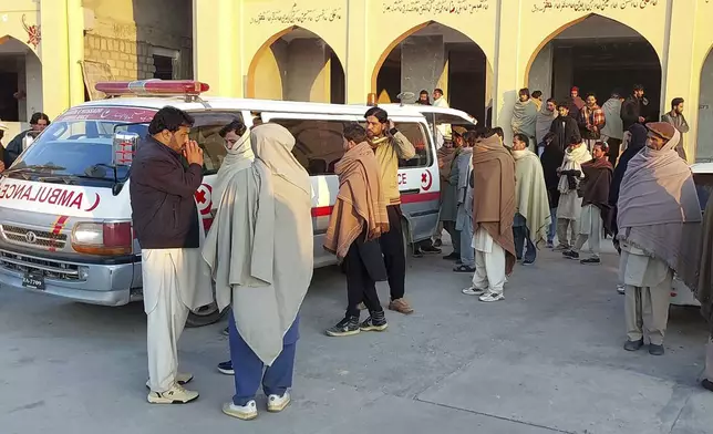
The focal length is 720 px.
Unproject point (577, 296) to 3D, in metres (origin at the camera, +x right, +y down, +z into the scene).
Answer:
(2.40, 0.86, 7.80)

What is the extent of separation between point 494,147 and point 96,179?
3.94m

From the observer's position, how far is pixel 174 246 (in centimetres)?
455

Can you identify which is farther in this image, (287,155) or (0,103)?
(0,103)

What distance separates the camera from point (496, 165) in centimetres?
740

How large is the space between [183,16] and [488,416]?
17.9 m

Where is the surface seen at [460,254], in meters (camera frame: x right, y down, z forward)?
(1.38, 0.49, 9.59)

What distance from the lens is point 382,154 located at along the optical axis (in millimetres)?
6785

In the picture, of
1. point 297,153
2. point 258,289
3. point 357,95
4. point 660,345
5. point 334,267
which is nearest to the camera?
point 258,289

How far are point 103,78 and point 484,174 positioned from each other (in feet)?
42.5

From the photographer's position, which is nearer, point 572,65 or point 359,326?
point 359,326

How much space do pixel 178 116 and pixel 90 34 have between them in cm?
1437

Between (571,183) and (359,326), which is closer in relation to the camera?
(359,326)

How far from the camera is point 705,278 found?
524 cm

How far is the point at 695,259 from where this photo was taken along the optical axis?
562 cm

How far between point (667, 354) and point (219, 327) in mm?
3795

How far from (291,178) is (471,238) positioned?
491 centimetres

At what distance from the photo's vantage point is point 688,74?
40.7ft

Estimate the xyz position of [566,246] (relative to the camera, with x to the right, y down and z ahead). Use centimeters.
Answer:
(301, 42, 1030)

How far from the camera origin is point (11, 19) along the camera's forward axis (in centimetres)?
1745

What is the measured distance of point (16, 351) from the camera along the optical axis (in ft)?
18.6

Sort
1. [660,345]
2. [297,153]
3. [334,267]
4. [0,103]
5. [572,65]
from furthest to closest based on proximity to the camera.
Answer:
[0,103]
[572,65]
[334,267]
[297,153]
[660,345]

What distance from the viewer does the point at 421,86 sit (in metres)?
17.3
